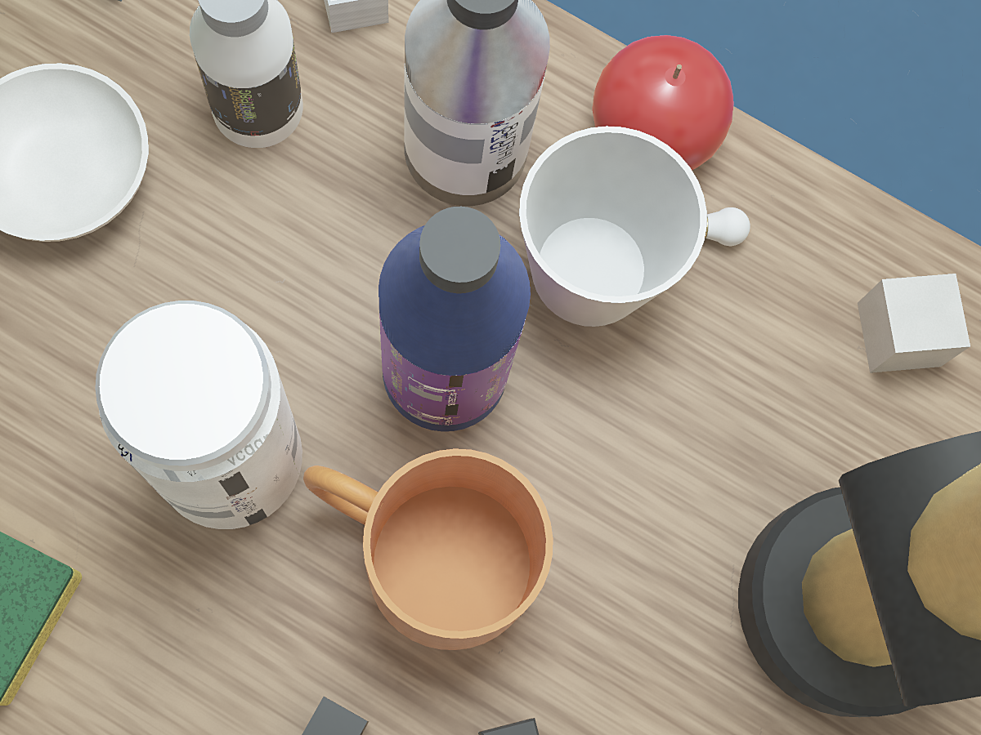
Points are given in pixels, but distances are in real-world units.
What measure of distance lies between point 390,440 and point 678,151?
0.200m

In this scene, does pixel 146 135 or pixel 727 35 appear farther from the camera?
pixel 727 35

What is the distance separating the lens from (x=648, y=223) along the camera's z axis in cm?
67.7

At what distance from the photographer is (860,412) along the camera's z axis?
26.97 inches

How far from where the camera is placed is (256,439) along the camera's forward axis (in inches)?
20.76

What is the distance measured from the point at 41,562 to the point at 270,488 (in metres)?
0.113

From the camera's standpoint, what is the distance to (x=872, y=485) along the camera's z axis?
1.620 ft

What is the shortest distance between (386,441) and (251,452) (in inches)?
5.69

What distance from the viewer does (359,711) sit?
63.1 centimetres

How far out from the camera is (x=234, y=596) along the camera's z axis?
0.642 meters

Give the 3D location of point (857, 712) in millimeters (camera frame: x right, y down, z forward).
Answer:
(166, 156, 614)

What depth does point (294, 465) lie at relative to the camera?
626 millimetres

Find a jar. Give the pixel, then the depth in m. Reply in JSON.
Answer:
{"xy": [200, 413], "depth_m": 0.511}

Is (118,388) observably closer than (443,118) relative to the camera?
Yes

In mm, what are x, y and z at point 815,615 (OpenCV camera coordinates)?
(145, 111, 608)

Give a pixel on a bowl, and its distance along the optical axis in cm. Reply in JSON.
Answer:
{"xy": [66, 151], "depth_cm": 69.1}

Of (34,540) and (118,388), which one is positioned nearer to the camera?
(118,388)

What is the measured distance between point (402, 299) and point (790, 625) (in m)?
0.240

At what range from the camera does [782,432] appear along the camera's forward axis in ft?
2.231
